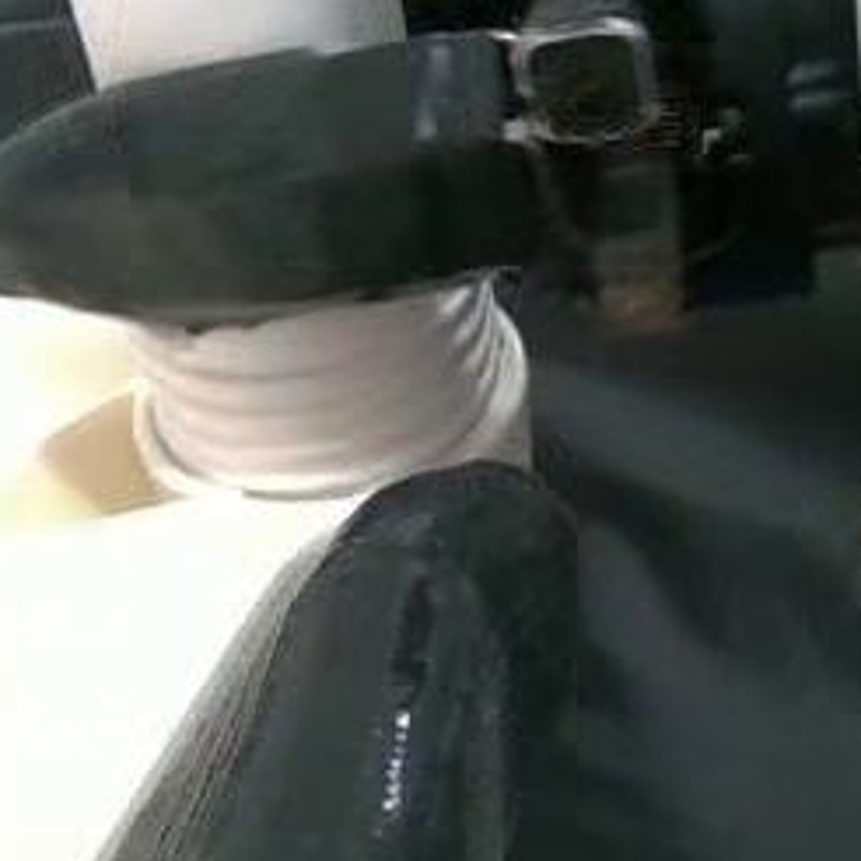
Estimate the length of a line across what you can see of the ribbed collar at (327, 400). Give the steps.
Real size ~ 5.2 cm
Endpoints: (133, 428), (528, 372)
Size in pixels = sqrt((528 - 133)**2 + (428 - 372)**2) = 399 px
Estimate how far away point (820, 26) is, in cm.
13.0
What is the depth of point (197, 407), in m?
0.156
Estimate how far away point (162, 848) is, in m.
0.062
